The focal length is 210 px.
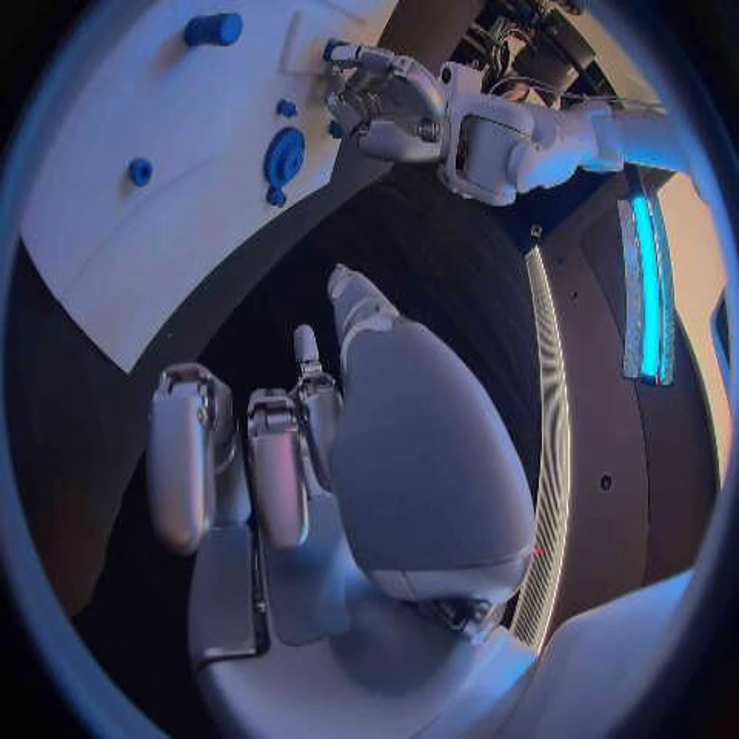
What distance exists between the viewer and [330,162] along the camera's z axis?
29.0 centimetres

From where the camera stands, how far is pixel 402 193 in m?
1.343

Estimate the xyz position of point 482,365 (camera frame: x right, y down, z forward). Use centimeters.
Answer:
(66.1, -1.5, 106.3)

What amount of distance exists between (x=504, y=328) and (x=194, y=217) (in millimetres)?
1602

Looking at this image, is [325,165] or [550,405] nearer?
[325,165]

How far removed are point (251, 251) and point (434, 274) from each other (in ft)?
3.615

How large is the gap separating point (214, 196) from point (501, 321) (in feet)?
5.203

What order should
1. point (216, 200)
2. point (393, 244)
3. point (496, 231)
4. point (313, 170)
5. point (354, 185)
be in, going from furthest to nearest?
point (496, 231) → point (393, 244) → point (354, 185) → point (313, 170) → point (216, 200)

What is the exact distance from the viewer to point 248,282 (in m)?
0.303

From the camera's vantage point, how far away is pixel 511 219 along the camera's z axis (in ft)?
7.169

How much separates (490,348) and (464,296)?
30.7 cm

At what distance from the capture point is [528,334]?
1.394 m

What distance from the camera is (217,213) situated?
0.157 m

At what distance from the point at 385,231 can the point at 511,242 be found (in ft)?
6.303

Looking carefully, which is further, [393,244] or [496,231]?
[496,231]

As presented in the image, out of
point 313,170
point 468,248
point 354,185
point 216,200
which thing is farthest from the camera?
point 468,248

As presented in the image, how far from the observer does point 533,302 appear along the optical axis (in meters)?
1.649

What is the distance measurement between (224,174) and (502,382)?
4.486ft

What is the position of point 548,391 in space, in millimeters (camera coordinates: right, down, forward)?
(1378, 138, 1194)

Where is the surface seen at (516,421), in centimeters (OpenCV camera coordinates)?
(91.7, 25.4, 104.8)

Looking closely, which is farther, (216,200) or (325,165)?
(325,165)

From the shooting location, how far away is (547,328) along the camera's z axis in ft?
4.658

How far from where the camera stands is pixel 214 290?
0.755ft
